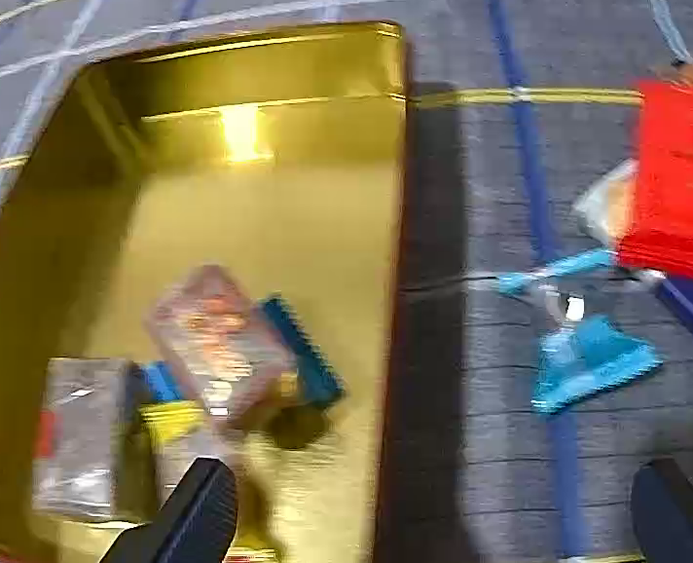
Question: Depth estimate for pixel (x=190, y=313), please. I need it in cm.
Answer: 18.6

Question: Depth to pixel (x=11, y=125), please. I need it in cm.
Answer: 35.6

Question: What's the z-distance of pixel (x=217, y=127) from the camera? I need it in cm.
Answer: 30.3

Question: Depth to pixel (x=5, y=465), please. I need it in cm.
Answer: 22.0

